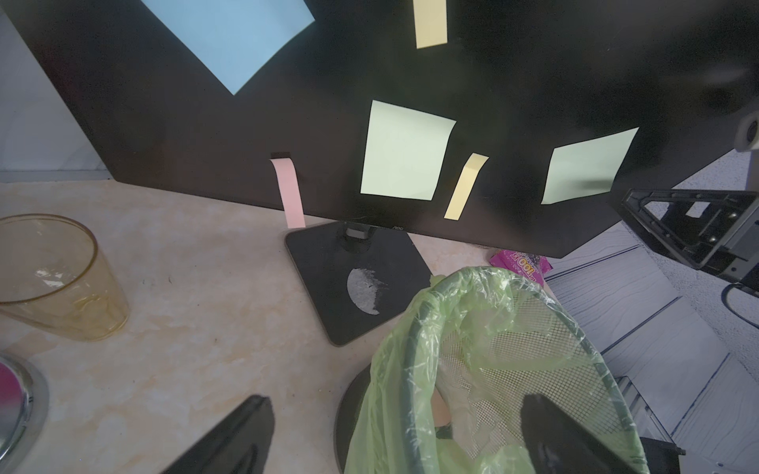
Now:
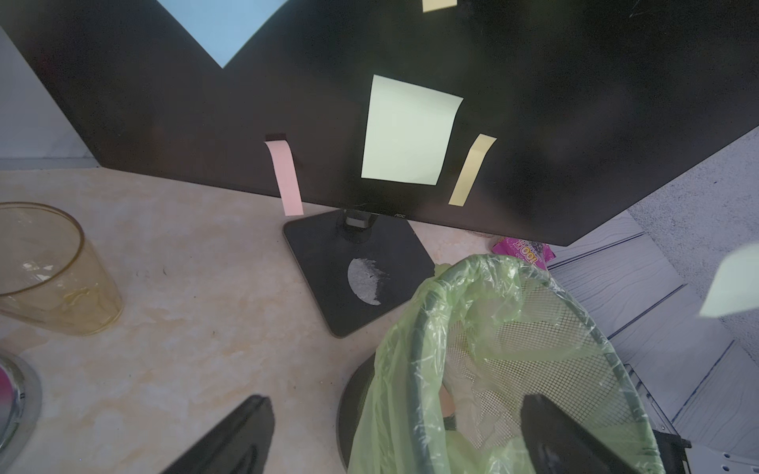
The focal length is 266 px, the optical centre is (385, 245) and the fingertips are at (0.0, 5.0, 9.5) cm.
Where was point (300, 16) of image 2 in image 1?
[306, 48]
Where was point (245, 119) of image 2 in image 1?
[252, 139]
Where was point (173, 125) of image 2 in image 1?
[184, 144]
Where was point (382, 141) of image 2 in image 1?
[380, 160]
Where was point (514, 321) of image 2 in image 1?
[508, 331]
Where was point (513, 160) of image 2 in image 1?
[506, 177]
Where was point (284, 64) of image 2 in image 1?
[290, 90]
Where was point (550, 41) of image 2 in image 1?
[536, 71]
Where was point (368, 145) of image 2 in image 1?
[367, 164]
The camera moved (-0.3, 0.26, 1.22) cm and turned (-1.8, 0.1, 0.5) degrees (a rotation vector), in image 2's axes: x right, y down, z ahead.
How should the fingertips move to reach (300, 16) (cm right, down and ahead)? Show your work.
Same point in image 1: (306, 48)
Lens distortion: small
Without the rotation = (306, 48) rotated by (1.8, -0.1, -0.5) degrees = (302, 35)
Disparity in y = 35 − 16 = 19 px
Pixels from centre = 35 − 245 = -210 px
Depth = (focal length × move down − pixels from centre × move ahead) / disparity = (266 × 0.26 − (-210) × 1.22) / 19 = (69.16 − (-256.2)) / 19 = 325.36 / 19 = 17.1 cm
Right of the camera ≈ -5.5 cm
Down from the camera ≈ -13.8 cm
Offset = (right, down, depth) − fingertips = (-5.5, -13.8, 17.1) − (0.0, 5.0, 9.5) = (-5.5, -18.8, 7.6) cm
Between the fingers? no
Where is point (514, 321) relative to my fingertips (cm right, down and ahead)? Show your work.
Same point in image 1: (508, 331)
Lens distortion: small
Without the rotation = (508, 331) rotated by (1.8, -0.1, -0.5) degrees = (507, 321)
Disparity in x = 507 − 514 = -7 px, too small to triangulate
Depth by eye ≈ 29.2 cm
Right of the camera ≈ 14.2 cm
Down from the camera ≈ 7.8 cm
Offset = (right, down, depth) − fingertips = (14.2, 7.8, 29.2) − (0.0, 5.0, 9.5) = (14.2, 2.8, 19.7) cm
Between the fingers? no
